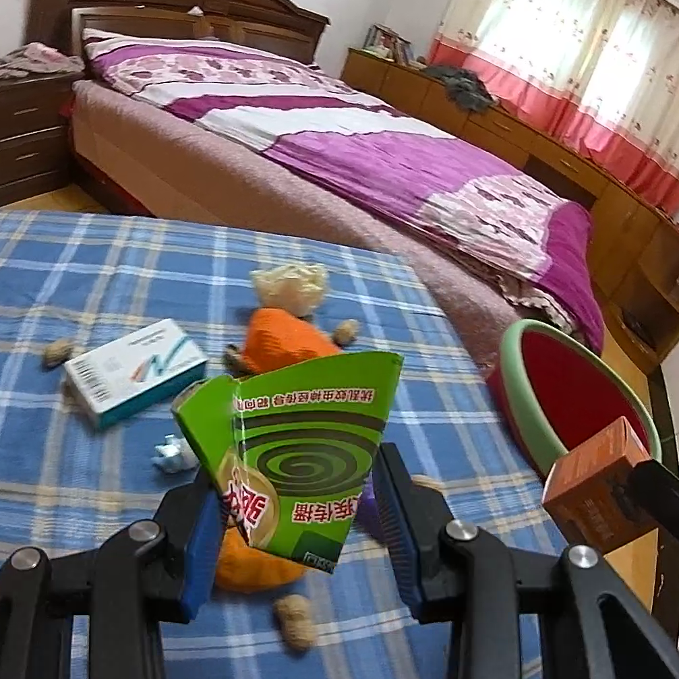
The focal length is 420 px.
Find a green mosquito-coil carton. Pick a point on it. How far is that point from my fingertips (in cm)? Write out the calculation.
Where the fingertips would meet: pixel (308, 454), depth ≈ 13.1 cm
Green mosquito-coil carton: pixel (288, 440), depth ≈ 11.1 cm
Forward = object depth − fingertip depth = 11.1 − 13.1 = -2.0 cm
Right of the fingertips ≈ -0.5 cm
Down from the fingertips ≈ -0.9 cm
Distance = √(forward² + right² + down²) = √((-2.0)² + (-0.5)² + (-0.9)²) = 2.2 cm
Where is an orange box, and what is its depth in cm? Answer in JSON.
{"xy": [584, 497], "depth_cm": 15.0}
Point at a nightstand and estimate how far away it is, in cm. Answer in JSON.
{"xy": [15, 127], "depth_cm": 112.6}
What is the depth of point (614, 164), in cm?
233.7
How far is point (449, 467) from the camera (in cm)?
30.2
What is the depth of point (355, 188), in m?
0.897
